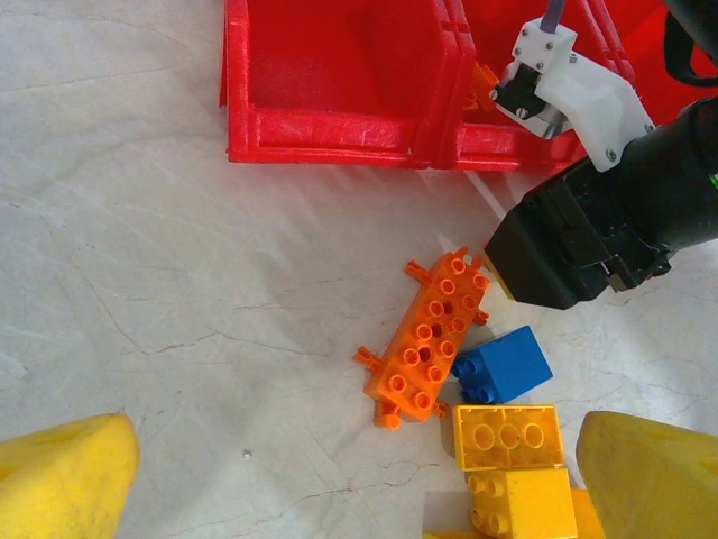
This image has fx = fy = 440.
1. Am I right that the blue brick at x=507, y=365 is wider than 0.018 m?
yep
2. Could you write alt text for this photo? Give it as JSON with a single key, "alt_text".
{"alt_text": "Toy building bricks on a pale marbled surface beside a red bin, with a black and white robotic device reaching in from the right."}
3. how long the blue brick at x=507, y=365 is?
Approximately 0.049 m.
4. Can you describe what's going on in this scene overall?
Several plastic toy bricks are lying on a light grey, marble-patterned surface, with a red bin behind them. A black and white mechanical device reaches in from the right, close to the bricks. Two yellow gripper fingers show at the lower left and lower right edges of the view.
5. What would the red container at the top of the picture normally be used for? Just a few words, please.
Holding or sorting small items
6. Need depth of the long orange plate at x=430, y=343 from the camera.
0.241 m.
